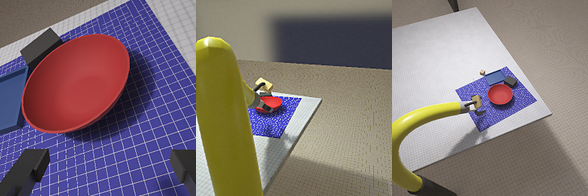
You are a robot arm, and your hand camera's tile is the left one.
Question: how far is it the box @ 40,48 to the bowl @ 76,84
Answer in a sentence.
Answer: My estimate is 0.100 m.

Question: how far is it point 159,52 to the tray @ 2,105
Answer in a sentence.
Answer: My estimate is 0.296 m.

Question: how far is it point 136,0 to point 70,9
Answer in a sentence.
Answer: My estimate is 2.170 m.

Question: how far is it point 115,35 to point 47,139
Answer in a sentence.
Answer: My estimate is 0.214 m.

Question: how far is it point 32,66 to point 139,78
Answer in a sentence.
Answer: My estimate is 0.191 m.

